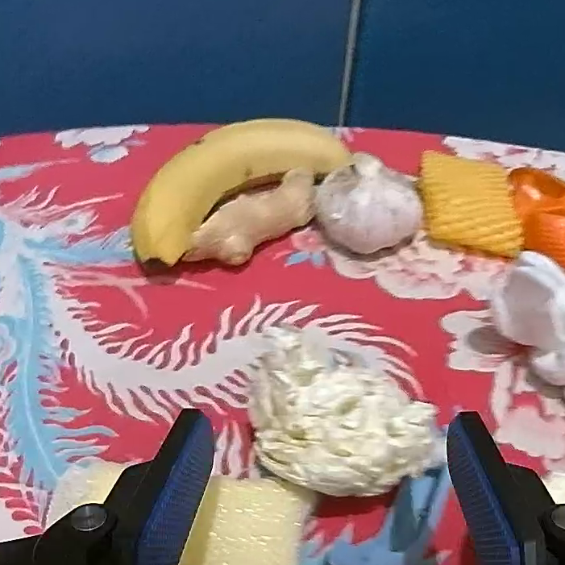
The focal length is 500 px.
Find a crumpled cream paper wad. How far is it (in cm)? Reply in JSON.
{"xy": [338, 425], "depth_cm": 14.2}
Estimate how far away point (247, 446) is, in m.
0.178
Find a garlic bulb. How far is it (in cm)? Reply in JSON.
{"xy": [367, 212], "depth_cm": 23.7}
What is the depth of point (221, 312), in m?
0.222
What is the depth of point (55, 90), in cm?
39.1
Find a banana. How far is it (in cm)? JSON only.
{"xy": [226, 184], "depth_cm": 26.2}
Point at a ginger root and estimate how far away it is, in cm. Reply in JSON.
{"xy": [258, 224], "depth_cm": 24.2}
